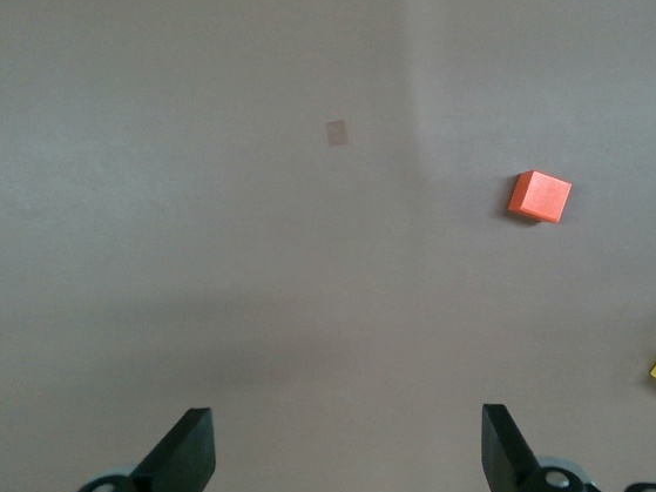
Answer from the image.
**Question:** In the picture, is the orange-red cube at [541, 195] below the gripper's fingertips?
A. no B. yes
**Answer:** A. no

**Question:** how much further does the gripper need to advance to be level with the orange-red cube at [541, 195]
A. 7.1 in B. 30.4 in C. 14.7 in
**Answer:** C. 14.7 in

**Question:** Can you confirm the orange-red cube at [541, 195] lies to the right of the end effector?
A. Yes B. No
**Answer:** A. Yes

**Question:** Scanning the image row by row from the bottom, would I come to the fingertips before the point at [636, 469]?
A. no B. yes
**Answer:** A. no

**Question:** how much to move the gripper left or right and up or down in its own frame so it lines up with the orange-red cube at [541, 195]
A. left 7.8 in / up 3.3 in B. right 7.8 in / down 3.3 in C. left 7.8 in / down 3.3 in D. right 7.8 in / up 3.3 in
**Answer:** D. right 7.8 in / up 3.3 in

